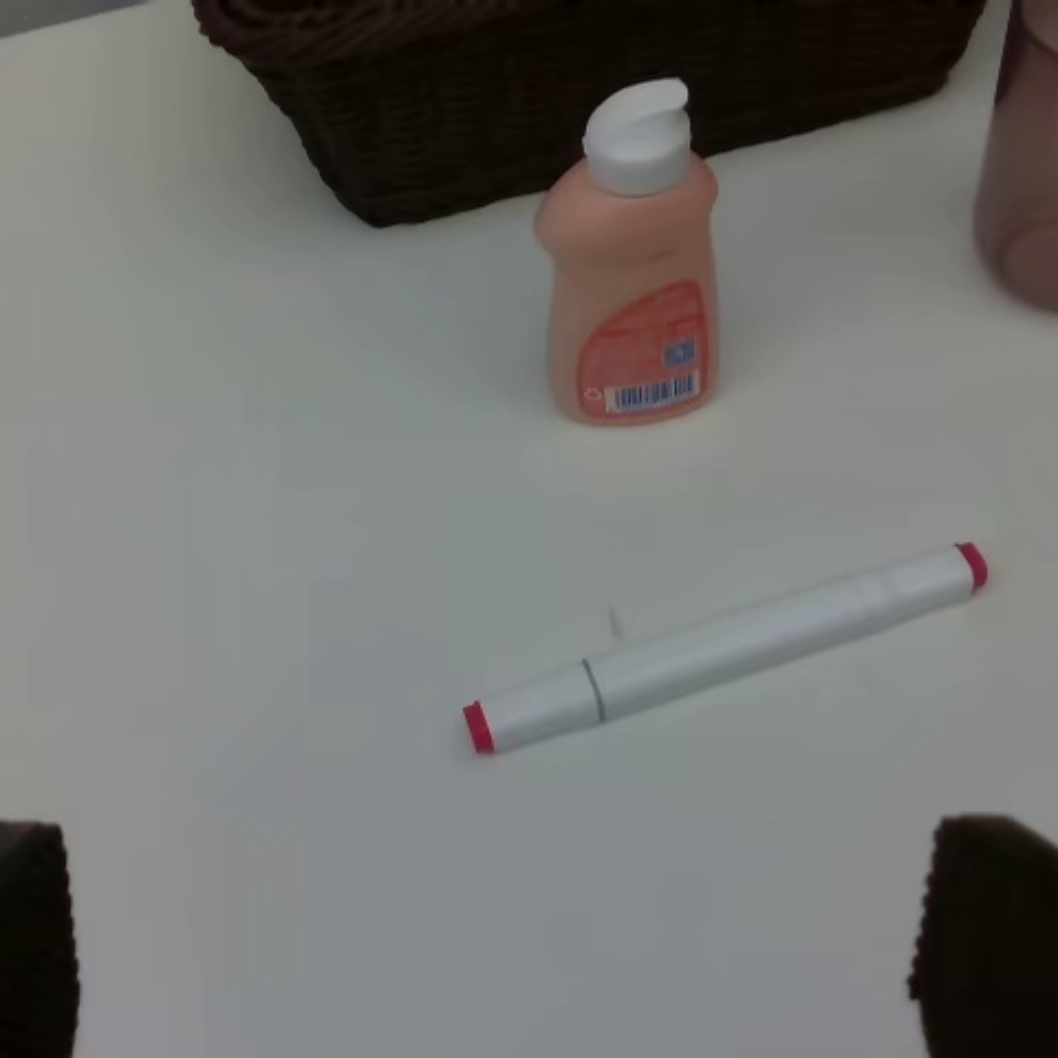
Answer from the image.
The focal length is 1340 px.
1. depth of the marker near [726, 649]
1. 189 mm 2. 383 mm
2
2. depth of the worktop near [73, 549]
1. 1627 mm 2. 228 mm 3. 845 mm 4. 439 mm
4
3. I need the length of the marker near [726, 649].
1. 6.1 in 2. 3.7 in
1
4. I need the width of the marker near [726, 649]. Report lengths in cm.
1.7 cm
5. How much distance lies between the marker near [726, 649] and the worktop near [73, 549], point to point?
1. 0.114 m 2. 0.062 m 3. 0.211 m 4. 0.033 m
3
